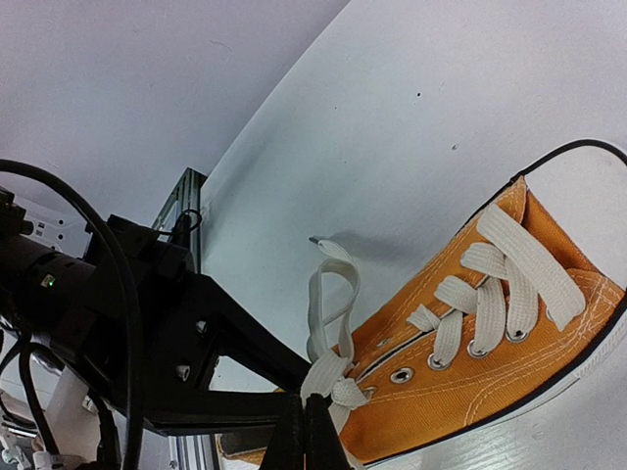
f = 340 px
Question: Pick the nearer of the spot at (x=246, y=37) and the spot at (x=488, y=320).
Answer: spot at (x=488, y=320)

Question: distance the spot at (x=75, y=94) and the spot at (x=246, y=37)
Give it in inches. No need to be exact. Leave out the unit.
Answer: 11

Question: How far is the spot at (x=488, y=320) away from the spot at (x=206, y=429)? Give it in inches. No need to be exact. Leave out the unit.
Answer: 5

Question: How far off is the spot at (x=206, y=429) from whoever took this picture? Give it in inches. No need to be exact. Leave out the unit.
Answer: 5

